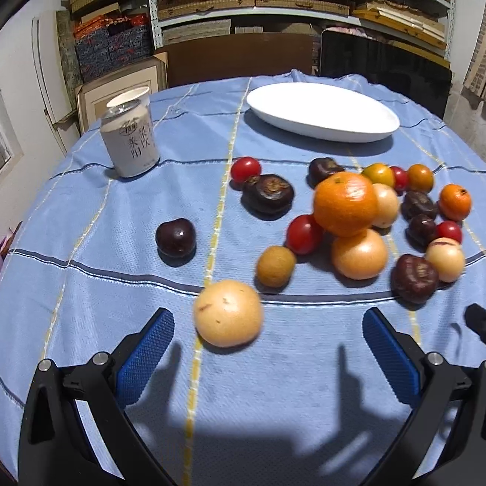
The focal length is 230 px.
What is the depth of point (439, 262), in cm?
15.3
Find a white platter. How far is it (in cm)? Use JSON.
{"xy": [323, 112], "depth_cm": 35.9}
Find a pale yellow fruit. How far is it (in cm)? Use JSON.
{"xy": [228, 313], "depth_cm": 12.2}
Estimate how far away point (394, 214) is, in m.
0.182
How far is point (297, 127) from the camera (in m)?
0.263
